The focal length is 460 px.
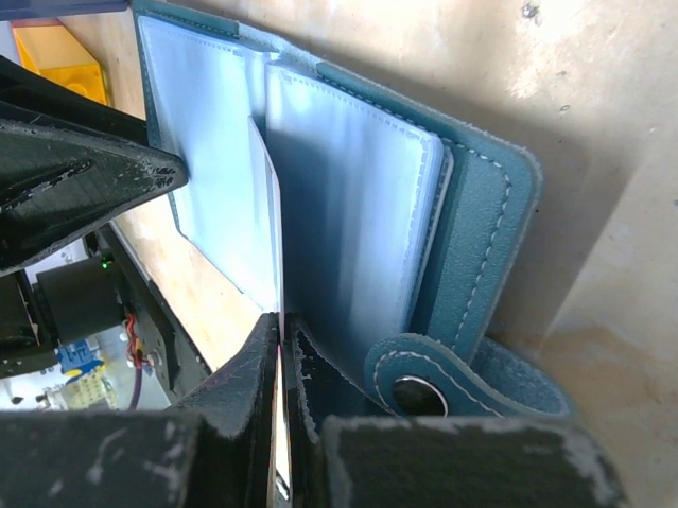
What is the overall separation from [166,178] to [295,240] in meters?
0.077

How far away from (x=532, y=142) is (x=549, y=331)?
3.5cm

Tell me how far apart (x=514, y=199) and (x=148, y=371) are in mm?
439

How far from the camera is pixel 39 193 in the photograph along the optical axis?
160mm

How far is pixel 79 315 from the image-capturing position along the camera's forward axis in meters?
0.340

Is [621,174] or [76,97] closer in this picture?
[621,174]

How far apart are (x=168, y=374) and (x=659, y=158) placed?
33.8 cm

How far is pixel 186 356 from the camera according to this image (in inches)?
12.18

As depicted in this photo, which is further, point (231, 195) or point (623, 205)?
point (231, 195)

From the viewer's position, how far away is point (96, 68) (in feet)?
0.814

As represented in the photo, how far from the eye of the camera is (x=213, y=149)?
0.154 m

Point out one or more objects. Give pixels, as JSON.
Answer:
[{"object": "card", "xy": [274, 212]}]

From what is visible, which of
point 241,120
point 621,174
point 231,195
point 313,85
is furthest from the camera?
point 231,195

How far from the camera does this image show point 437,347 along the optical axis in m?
0.084

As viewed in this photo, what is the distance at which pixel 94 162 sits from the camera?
6.29 inches

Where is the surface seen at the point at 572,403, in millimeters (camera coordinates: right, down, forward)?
(43, 27, 88)

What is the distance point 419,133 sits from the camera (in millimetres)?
82

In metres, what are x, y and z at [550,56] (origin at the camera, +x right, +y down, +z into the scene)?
(0.032, -0.030, 0.074)
